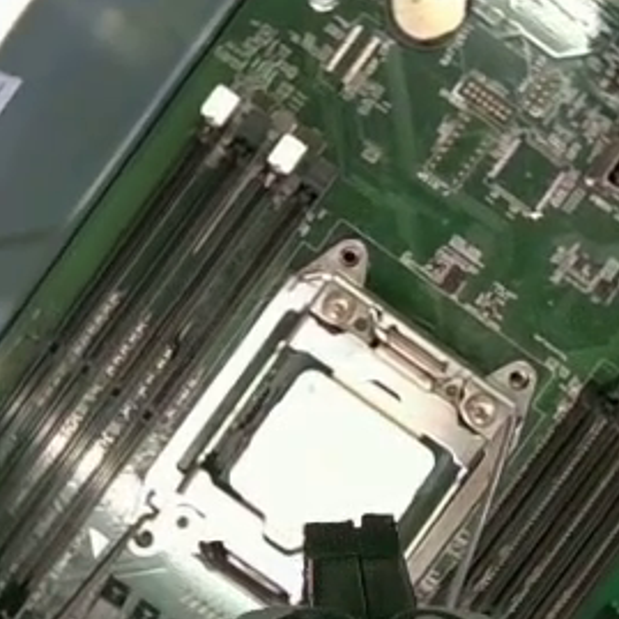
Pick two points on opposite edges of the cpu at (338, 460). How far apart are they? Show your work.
Actual size ~ 4.2 cm
Edges: (284, 544), (372, 409)
Apparent size = sqrt((372 - 284)**2 + (544 - 409)**2) = 161 px
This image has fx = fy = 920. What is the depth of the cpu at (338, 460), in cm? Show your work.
Depth = focal length * actual size / apparent size = 920 * 4.2 / 161 = 24.0 cm
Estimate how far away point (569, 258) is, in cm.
24.4
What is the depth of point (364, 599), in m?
0.124
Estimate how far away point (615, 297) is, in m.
0.244
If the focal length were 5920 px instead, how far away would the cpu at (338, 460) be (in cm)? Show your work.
Depth = focal length * actual size / apparent size = 5920 * 4.2 / 161 = 154.4 cm
